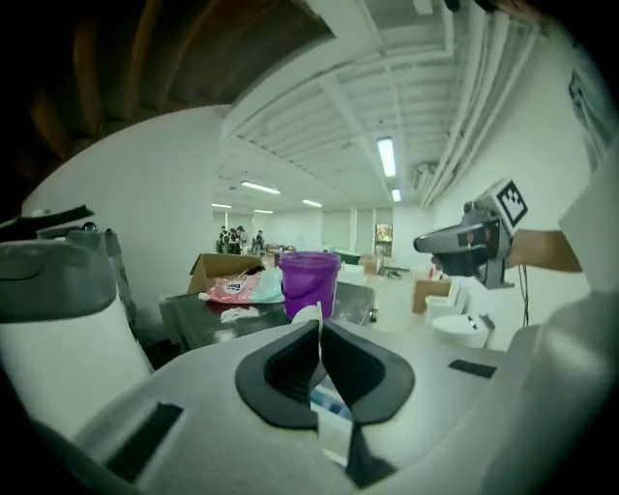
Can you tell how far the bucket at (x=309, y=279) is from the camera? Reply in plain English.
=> About 0.32 m from the camera.
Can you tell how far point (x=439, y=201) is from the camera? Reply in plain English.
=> About 3.36 m from the camera.
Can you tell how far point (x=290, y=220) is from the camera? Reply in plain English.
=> About 6.08 m from the camera.
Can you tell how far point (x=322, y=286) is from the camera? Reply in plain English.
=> About 0.33 m from the camera.
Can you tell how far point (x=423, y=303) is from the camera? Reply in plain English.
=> About 2.15 m from the camera.
